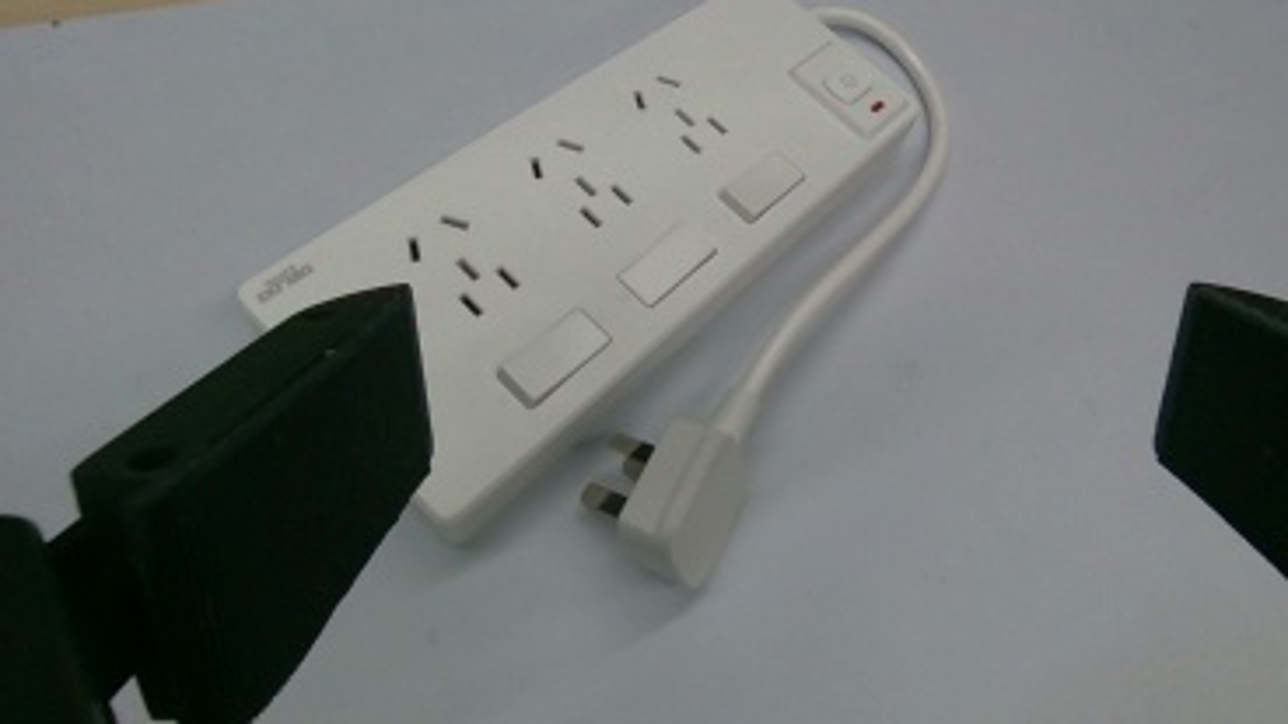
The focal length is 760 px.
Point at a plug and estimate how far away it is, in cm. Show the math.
Location: (677, 512)
Edge pixels: (636, 554), (701, 426)
Size in the image = √((701 - 636)² + (554 - 426)²) = 144 px
Physical size ≈ 3.5 cm
Distance = focal length × physical size / size in the image = 760 × 3.5 / 144 = 18.5 cm
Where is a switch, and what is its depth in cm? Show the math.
Location: (565, 348)
Edge pixels: (512, 391), (591, 322)
Size in the image = √((591 - 512)² + (391 - 322)²) = 105 px
Physical size ≈ 2.8 cm
Distance = focal length × physical size / size in the image = 760 × 2.8 / 105 = 20.3 cm
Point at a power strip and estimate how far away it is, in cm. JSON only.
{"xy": [579, 236], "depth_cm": 22.2}
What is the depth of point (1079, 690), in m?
0.217
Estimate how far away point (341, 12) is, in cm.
27.2
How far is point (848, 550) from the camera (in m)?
0.221
